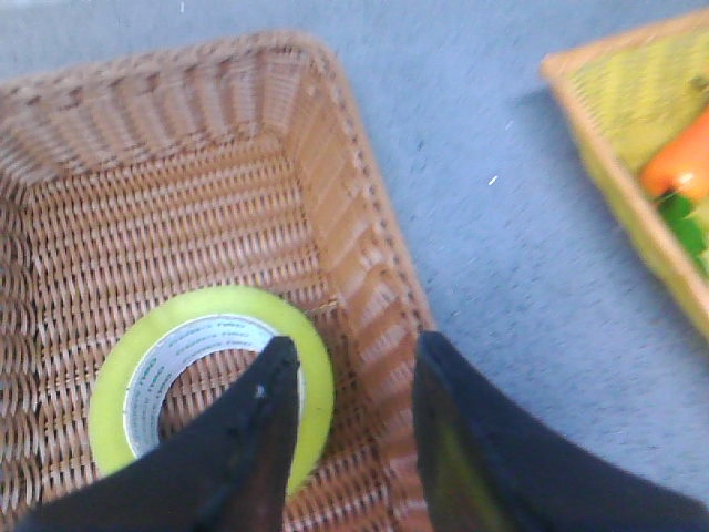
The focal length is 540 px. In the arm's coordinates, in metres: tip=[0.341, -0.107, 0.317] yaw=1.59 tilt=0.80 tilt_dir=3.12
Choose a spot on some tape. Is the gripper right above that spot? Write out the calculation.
Tape: pixel (212, 378)
Spot straight below the gripper: (324, 460)
Error right in the picture ≈ -0.062 m
Error up in the picture ≈ 0.040 m
Picture right, in the arm's axes = (cos(yaw), sin(yaw)) = (cos(1.59), sin(1.59)) = (-0.019, 1.000)
Picture up, in the arm's axes = (-sin(yaw), cos(yaw)) = (-1.000, -0.019)
Move = error right · picture right + error up · picture up = -0.062 · (-0.019, 1.000) + 0.040 · (-1.000, -0.019) = (-0.039, -0.063) m
Target = tip + move = (0.341, -0.107) + (-0.039, -0.063) = (0.302, -0.170) m
Length of the move = √((-0.039)² + (-0.063)²) = 0.074 m
Lined up (within 0.02 m)? 0.074 ≥ 0.02, so no
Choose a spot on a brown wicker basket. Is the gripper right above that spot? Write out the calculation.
Brown wicker basket: pixel (167, 166)
Spot straight below the gripper: (324, 460)
Error right in the picture ≈ -0.109 m
Error up in the picture ≈ 0.175 m
Picture right, in the arm's axes = (cos(yaw), sin(yaw)) = (cos(1.59), sin(1.59)) = (-0.019, 1.000)
Picture up, in the arm's axes = (-sin(yaw), cos(yaw)) = (-1.000, -0.019)
Move = error right · picture right + error up · picture up = -0.109 · (-0.019, 1.000) + 0.175 · (-1.000, -0.019) = (-0.173, -0.112) m
Target = tip + move = (0.341, -0.107) + (-0.173, -0.112) = (0.168, -0.219) m
Length of the move = √((-0.173)² + (-0.112)²) = 0.206 m
Lined up (within 0.02 m)? 0.206 ≥ 0.02, so no
